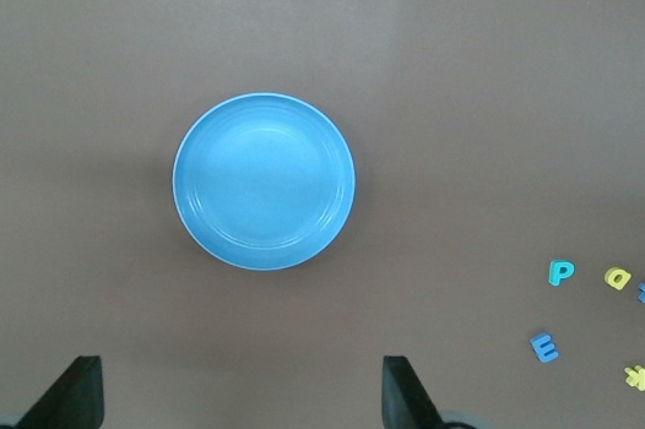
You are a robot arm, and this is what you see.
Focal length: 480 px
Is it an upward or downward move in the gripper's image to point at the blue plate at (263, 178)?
up
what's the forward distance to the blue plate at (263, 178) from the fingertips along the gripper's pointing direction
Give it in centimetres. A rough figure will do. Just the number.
37
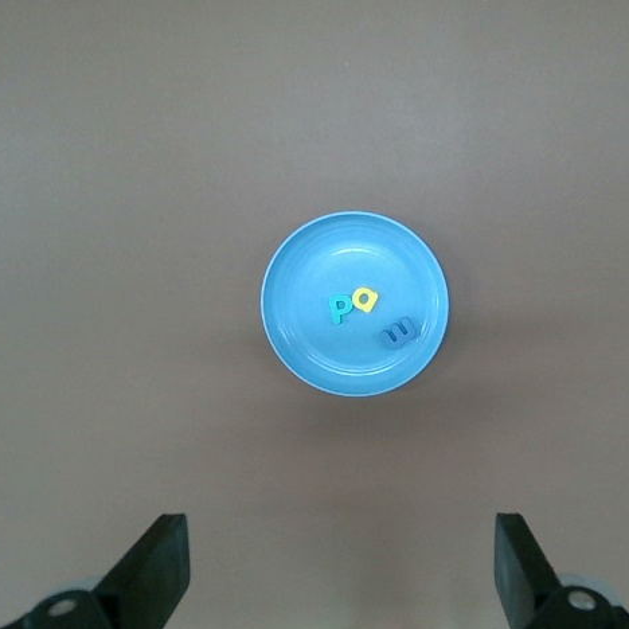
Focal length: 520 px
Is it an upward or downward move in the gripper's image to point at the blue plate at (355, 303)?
up
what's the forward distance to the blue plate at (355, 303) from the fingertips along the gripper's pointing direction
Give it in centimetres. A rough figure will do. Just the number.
40
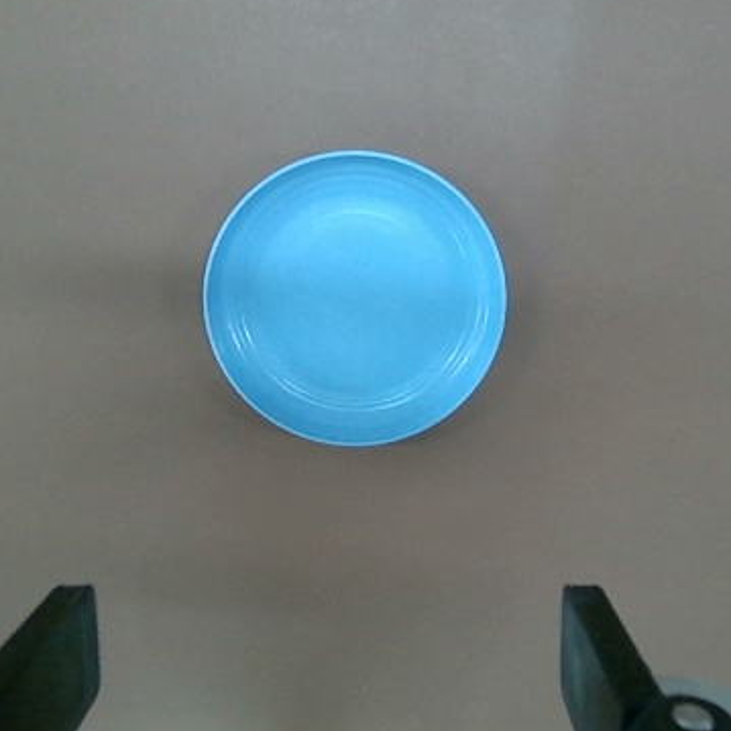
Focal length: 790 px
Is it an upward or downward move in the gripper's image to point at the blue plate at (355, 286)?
up
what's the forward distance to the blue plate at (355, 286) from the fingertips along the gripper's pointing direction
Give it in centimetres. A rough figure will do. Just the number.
37
